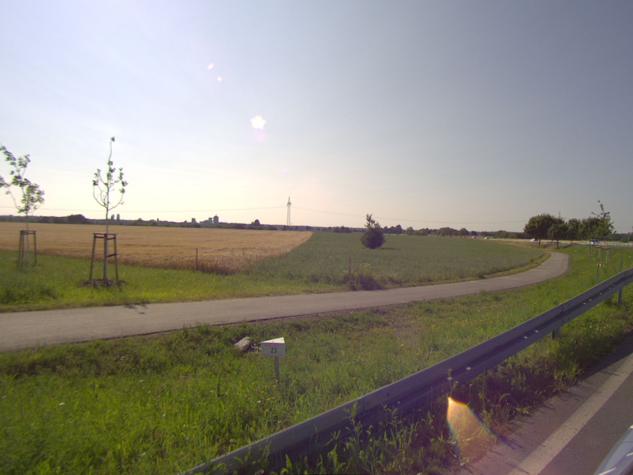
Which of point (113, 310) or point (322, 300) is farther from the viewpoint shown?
point (322, 300)

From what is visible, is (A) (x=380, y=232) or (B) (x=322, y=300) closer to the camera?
(B) (x=322, y=300)

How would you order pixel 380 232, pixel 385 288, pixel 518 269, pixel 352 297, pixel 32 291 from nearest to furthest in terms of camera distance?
pixel 32 291
pixel 352 297
pixel 385 288
pixel 518 269
pixel 380 232

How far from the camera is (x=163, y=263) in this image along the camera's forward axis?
68.3ft

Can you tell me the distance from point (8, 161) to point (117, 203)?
34.2 ft

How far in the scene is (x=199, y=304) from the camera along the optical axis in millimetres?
10518

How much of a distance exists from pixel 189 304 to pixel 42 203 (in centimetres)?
1605

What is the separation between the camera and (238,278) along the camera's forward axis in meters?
17.7

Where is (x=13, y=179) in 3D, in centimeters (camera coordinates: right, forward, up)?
(-1487, 1972, 274)

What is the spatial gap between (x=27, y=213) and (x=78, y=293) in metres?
12.9

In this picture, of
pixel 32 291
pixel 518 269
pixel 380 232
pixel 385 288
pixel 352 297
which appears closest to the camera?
pixel 32 291

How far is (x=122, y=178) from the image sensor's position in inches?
561

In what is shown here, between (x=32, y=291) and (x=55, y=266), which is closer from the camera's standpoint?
(x=32, y=291)

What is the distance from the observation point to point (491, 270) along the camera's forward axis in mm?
30416

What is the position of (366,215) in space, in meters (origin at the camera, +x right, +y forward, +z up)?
(9.82, 76.91, 4.11)

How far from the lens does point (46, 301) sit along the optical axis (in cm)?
981

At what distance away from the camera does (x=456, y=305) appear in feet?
41.8

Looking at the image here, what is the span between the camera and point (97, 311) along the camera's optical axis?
356 inches

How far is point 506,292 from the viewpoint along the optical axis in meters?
17.0

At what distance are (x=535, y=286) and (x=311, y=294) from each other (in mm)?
13204

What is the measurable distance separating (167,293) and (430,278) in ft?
48.3

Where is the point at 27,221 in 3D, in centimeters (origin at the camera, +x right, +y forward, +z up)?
(-1485, 2068, 78)

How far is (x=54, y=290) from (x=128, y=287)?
109 inches
